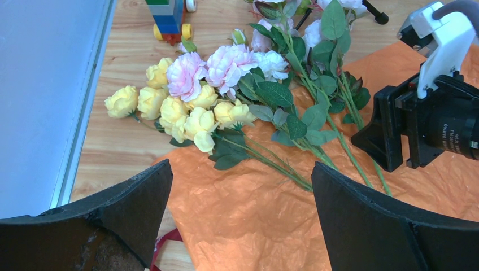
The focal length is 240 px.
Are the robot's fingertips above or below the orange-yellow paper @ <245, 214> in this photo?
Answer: above
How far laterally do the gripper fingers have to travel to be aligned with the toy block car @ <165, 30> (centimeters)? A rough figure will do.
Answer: left by 13 centimeters
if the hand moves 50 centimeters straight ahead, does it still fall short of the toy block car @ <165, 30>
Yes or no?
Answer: no
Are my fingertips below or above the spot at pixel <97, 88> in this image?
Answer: below
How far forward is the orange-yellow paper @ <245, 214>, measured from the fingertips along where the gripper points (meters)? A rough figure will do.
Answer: ~0.05 meters
